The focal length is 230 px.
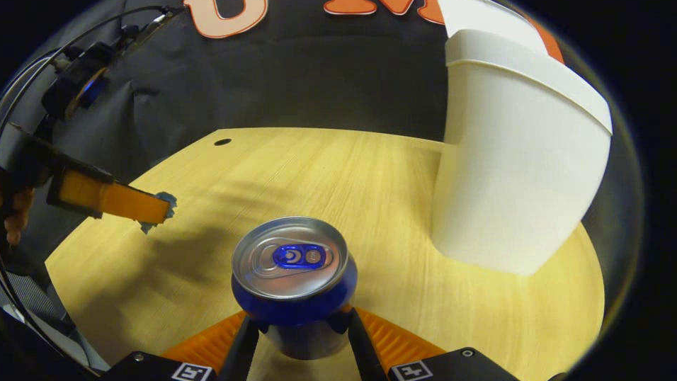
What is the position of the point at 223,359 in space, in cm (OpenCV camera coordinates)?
(-4.9, 8.6, 6.5)

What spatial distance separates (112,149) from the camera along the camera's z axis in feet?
1.343

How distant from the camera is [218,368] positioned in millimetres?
57

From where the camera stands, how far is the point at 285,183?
0.383 meters

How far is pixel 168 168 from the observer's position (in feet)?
1.516

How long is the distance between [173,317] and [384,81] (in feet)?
2.069

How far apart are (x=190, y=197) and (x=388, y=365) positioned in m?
0.410

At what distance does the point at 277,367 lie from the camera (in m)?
0.129

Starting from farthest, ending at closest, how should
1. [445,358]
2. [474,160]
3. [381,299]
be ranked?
1. [381,299]
2. [474,160]
3. [445,358]

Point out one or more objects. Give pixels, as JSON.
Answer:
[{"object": "bin", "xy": [517, 168]}, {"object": "paper", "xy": [171, 201]}]

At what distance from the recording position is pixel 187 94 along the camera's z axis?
54.7 centimetres

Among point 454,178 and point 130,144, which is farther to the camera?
point 130,144

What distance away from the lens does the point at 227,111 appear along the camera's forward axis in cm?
64.3

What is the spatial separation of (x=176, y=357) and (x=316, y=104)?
63.1 cm

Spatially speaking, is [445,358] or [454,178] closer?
[445,358]

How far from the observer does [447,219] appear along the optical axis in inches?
9.16

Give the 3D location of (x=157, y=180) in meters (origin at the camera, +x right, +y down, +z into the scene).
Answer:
(-0.419, -0.041, 0.412)

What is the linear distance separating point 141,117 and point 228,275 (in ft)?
2.237
